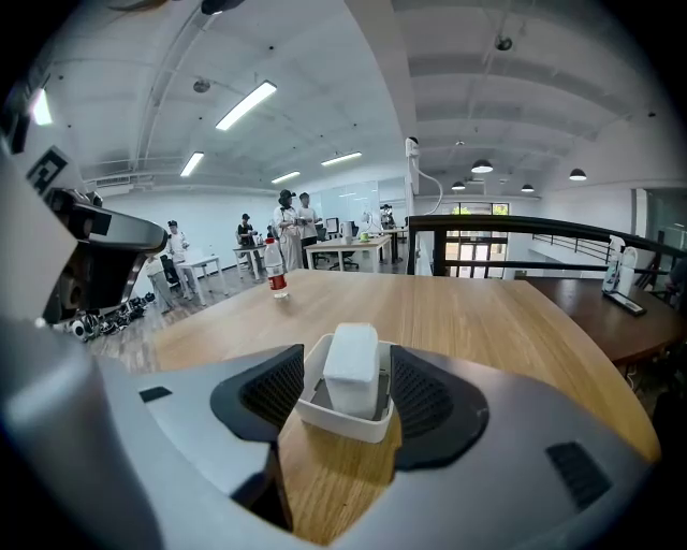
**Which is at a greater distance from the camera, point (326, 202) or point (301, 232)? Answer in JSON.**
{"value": "point (326, 202)"}

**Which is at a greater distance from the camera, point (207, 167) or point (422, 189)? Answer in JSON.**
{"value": "point (422, 189)"}

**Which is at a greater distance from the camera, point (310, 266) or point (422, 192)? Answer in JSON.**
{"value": "point (422, 192)"}

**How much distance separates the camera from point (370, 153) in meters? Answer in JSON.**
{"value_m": 4.42}

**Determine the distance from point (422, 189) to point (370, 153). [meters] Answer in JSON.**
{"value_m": 2.18}

